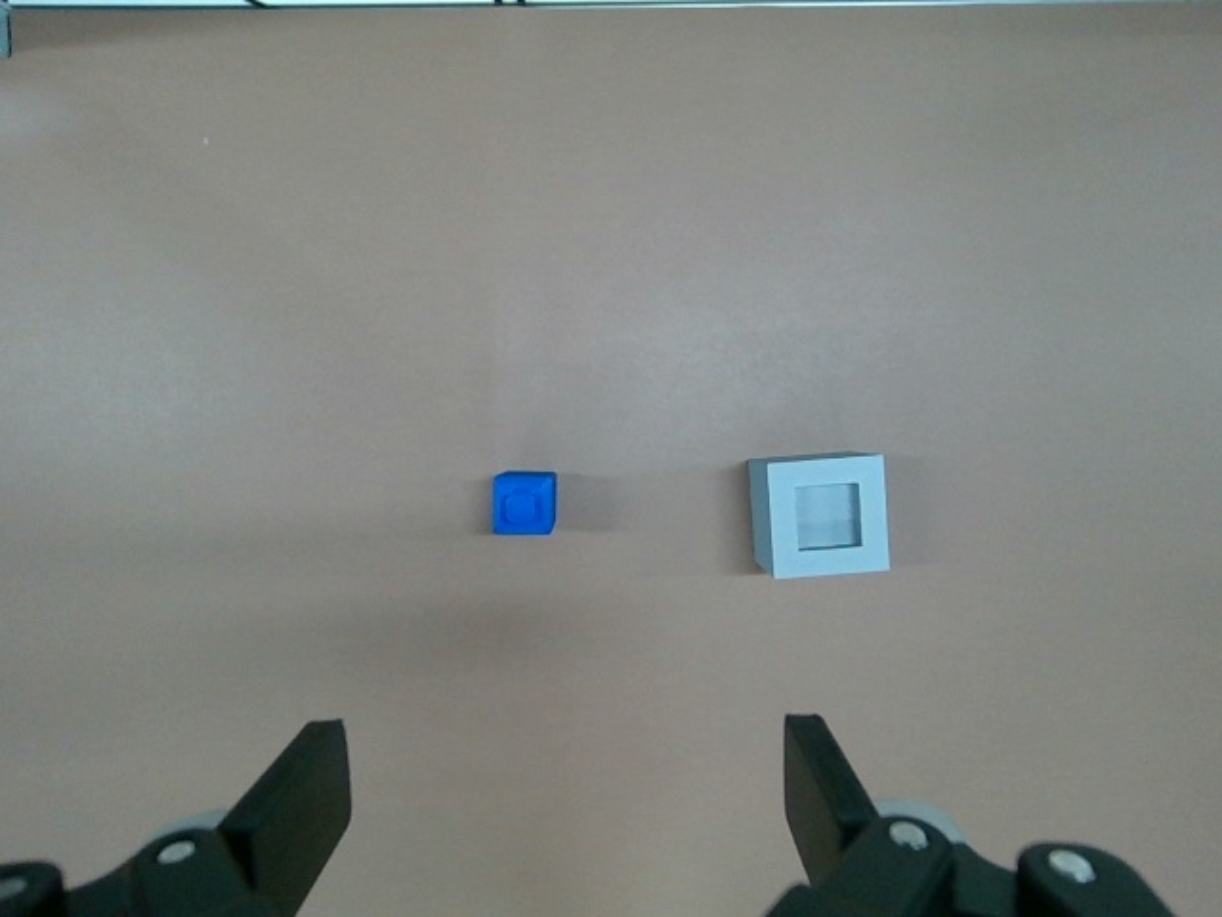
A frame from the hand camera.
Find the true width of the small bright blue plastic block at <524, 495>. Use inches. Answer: 1.9 inches.
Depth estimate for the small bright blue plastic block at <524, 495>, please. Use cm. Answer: 56.7 centimeters.
